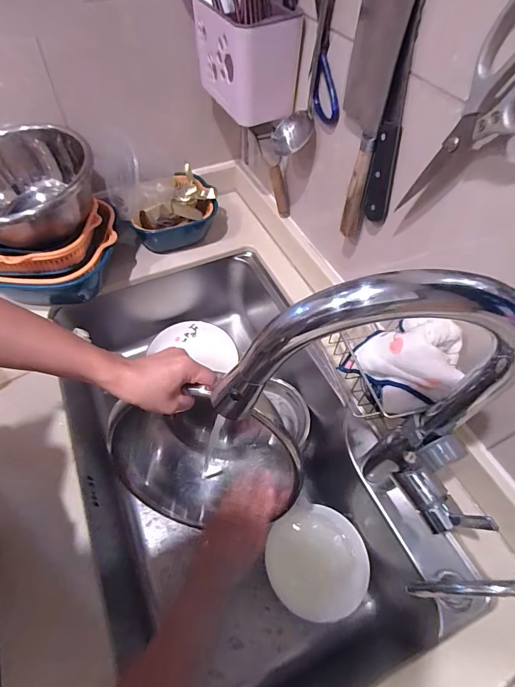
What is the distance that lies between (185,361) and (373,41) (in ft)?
1.378

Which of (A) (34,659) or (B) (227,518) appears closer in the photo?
(A) (34,659)

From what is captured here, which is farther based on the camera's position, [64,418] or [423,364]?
[64,418]

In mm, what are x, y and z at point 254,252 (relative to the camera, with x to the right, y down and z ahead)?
(-11, -189, 757)

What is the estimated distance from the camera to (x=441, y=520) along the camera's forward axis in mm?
420

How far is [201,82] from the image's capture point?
25.02 inches

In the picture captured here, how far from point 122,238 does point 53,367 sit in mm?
467

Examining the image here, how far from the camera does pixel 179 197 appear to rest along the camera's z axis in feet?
2.220

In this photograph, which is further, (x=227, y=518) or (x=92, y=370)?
(x=227, y=518)

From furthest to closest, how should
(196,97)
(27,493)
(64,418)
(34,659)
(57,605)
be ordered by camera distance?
1. (196,97)
2. (64,418)
3. (27,493)
4. (57,605)
5. (34,659)

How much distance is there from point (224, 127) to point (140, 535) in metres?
0.804

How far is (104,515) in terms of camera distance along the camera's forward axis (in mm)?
620

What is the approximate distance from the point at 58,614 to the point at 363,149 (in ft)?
2.096

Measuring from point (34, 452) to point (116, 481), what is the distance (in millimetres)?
208

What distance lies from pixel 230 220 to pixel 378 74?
0.423 m

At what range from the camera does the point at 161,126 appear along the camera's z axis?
72.7 centimetres

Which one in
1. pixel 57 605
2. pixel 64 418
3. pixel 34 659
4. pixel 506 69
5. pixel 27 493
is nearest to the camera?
pixel 506 69

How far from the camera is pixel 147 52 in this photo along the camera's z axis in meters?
0.609

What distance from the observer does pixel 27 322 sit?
1.135 feet

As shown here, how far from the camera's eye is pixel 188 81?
2.154 ft

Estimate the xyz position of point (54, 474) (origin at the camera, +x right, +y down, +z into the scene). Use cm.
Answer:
(-27.5, 17.7, 46.5)

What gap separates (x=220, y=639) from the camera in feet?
1.751

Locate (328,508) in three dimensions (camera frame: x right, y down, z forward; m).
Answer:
(0.111, 0.266, 0.588)
